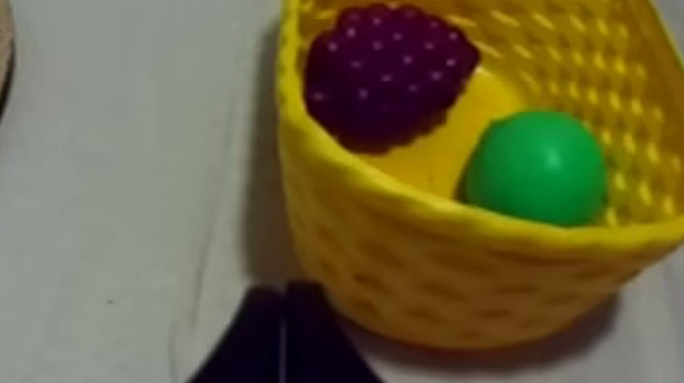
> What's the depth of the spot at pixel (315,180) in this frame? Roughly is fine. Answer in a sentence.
The depth is 24 cm.
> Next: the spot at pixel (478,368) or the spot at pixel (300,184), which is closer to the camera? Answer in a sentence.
It looks like the spot at pixel (300,184) is nearer.
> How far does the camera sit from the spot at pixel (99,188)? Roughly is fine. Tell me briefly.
Depth: 32 cm.
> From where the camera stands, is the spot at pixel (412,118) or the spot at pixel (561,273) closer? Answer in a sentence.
The spot at pixel (561,273) is in front.
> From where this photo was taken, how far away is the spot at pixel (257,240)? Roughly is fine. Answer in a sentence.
It's roughly 32 cm from the lens.
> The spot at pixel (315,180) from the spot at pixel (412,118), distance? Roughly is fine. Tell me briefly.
approx 13 cm
